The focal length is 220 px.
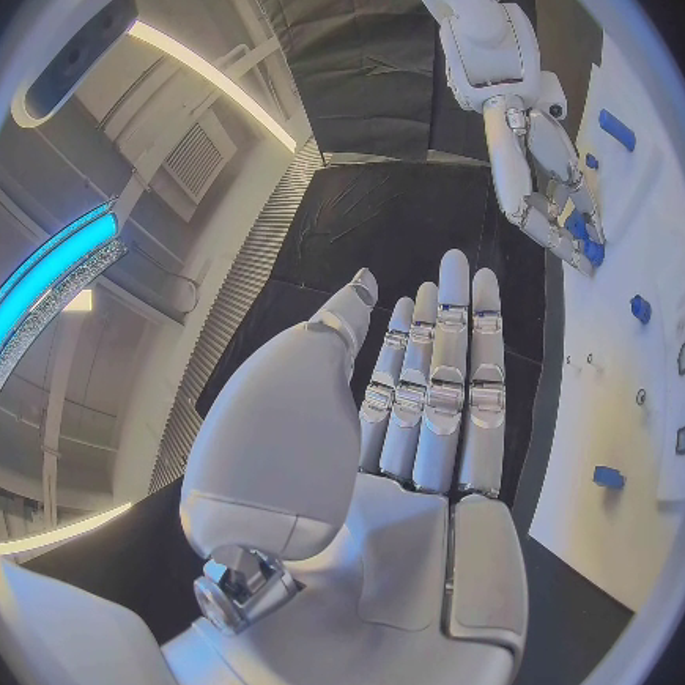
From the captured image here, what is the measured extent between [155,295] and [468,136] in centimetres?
251.3

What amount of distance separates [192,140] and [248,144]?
2.170 feet

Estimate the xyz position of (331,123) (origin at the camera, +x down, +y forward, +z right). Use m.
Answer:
(-1.108, 1.084, -0.061)

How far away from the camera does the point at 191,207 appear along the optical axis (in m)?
1.55

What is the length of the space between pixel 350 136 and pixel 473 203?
817mm

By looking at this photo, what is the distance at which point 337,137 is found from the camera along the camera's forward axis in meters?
1.15

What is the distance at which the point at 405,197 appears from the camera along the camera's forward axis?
38.39 inches

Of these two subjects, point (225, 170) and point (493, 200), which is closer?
point (493, 200)

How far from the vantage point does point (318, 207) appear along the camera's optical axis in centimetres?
117.2

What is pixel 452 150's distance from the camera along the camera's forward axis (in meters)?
1.01

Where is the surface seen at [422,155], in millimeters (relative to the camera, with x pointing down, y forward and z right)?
(-901, 1051, 486)

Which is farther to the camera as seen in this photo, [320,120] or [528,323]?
[320,120]

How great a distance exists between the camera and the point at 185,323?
4.618 feet

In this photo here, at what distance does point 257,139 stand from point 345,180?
1.60 metres

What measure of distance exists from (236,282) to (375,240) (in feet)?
3.05

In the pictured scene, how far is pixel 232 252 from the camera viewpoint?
1433mm

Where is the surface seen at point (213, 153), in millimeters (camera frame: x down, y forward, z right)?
(-1474, 1533, -1232)

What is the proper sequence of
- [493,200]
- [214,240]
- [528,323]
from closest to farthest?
[528,323], [493,200], [214,240]

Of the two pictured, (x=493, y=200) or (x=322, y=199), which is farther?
(x=322, y=199)

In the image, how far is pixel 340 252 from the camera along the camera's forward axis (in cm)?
99.9

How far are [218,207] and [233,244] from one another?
2.069 feet

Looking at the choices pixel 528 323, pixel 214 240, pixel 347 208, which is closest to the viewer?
pixel 528 323

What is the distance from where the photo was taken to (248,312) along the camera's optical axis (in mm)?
1109
